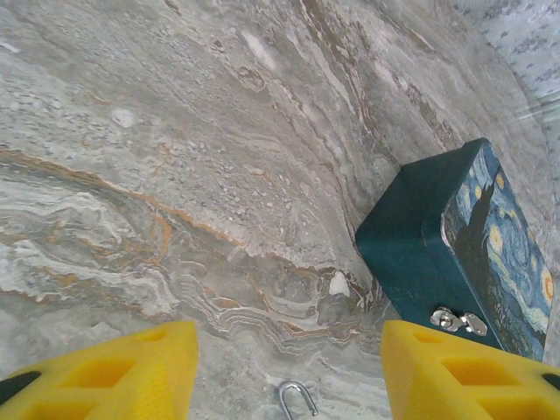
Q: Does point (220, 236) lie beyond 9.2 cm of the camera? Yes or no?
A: yes
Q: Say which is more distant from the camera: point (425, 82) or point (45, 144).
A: My answer is point (425, 82).
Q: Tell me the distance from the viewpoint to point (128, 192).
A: That's 17.4 cm.
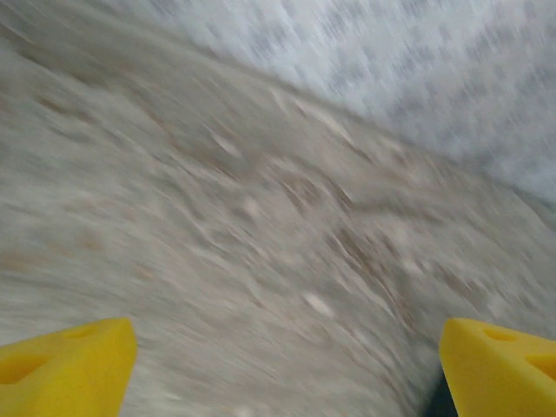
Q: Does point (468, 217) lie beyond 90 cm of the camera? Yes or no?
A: no
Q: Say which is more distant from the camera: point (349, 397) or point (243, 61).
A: My answer is point (243, 61).
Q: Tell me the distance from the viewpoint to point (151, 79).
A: That's 32.8 cm.
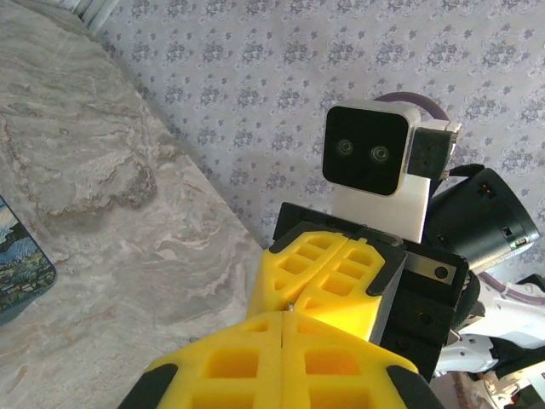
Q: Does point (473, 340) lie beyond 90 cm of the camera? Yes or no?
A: no
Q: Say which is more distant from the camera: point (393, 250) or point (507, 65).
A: My answer is point (507, 65).
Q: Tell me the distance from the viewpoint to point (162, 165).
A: That's 62.0 cm.
